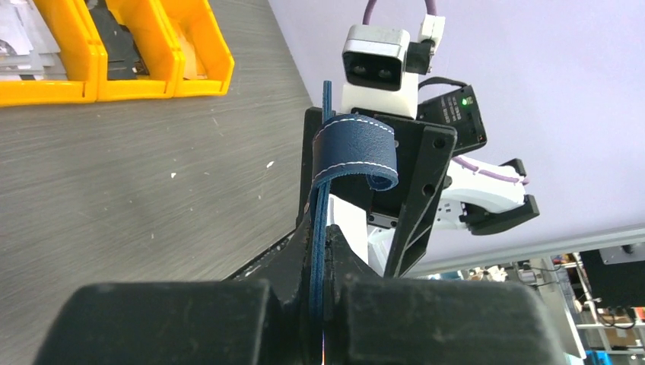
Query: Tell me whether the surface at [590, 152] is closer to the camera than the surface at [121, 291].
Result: no
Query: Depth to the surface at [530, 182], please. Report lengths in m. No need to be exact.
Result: about 0.77 m
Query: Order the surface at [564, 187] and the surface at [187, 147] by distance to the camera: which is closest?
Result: the surface at [187, 147]
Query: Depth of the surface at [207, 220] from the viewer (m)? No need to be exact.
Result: about 0.55 m
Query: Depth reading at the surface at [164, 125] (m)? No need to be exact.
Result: about 0.54 m
